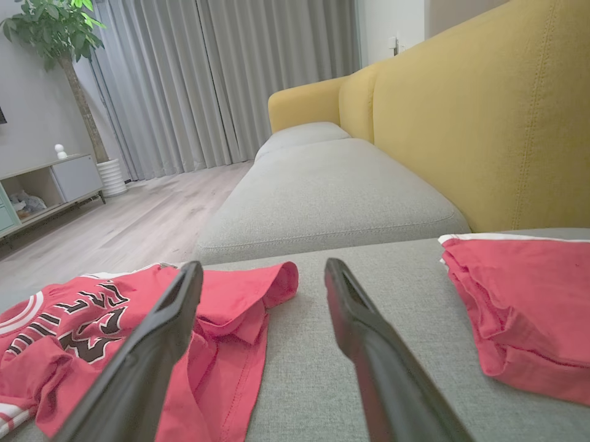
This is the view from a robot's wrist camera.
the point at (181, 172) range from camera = 3.70 m
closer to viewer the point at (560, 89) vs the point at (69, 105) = The point at (560, 89)
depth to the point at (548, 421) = 0.18 m
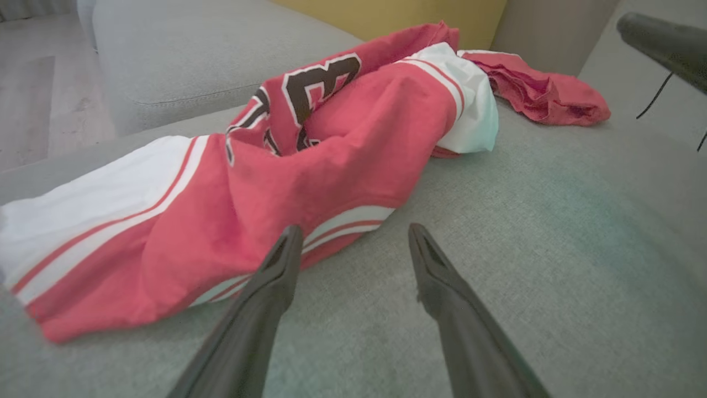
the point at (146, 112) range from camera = 0.40 m
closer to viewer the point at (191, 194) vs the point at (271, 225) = The point at (271, 225)
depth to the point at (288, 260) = 0.08 m
